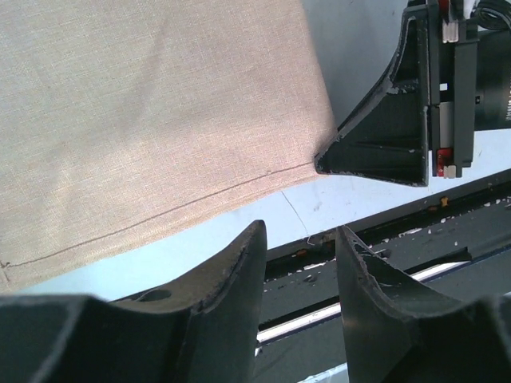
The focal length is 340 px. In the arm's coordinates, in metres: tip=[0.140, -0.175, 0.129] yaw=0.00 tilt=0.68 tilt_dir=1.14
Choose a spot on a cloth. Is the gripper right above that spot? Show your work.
Cloth: at (148, 117)
Going straight down, the gripper lands at: (248, 175)
Gap right in the picture: about -0.065 m
Gap up in the picture: about 0.045 m
Picture right, in the arm's axes = (cos(yaw), sin(yaw)) = (cos(0.00), sin(0.00)) = (1.000, 0.000)
Picture up, in the arm's axes = (-sin(yaw), cos(yaw)) = (0.000, 1.000)
Move = gap right * picture right + gap up * picture up = -0.065 * (1.000, 0.000) + 0.045 * (0.000, 1.000) = (-0.065, 0.045) m
Goal = tip + move = (0.140, -0.175) + (-0.065, 0.045) = (0.075, -0.130) m
Distance to move = sqrt((-0.065)^2 + 0.045^2) = 0.079 m
Lined up (within 0.02 m)? 0.079 >= 0.02, so no
